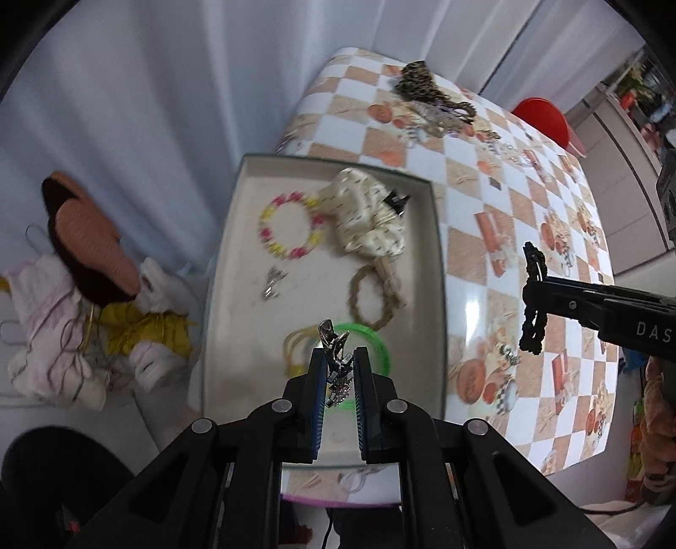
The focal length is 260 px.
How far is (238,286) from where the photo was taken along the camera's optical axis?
0.766 feet

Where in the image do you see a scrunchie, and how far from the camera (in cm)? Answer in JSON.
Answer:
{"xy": [368, 224], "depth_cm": 22.4}

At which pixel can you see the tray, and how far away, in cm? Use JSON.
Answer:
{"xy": [237, 237], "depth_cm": 24.5}

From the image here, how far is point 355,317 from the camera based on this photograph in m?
0.245

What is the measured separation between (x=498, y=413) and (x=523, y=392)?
5.2cm

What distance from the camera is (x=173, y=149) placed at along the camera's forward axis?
0.380 m

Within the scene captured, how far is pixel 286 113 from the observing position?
16.13 inches

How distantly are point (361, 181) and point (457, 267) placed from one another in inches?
5.90

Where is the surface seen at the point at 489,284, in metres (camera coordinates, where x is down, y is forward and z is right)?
(-0.006, 0.291, 0.186)

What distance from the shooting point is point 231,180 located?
1.739 feet

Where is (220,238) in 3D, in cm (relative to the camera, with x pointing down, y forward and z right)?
(-4.5, 21.2, -10.6)

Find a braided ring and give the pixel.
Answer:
(372,296)

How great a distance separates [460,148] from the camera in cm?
35.4

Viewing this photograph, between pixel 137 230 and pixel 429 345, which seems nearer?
pixel 429 345

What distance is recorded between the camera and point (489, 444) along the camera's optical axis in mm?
57

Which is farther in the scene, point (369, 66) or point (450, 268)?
point (369, 66)

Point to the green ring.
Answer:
(376, 342)

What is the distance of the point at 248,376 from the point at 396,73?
58.9 cm

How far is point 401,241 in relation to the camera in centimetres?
26.5

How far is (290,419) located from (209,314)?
0.499ft

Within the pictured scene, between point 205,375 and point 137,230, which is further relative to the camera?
point 137,230

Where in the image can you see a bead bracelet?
[290,230]
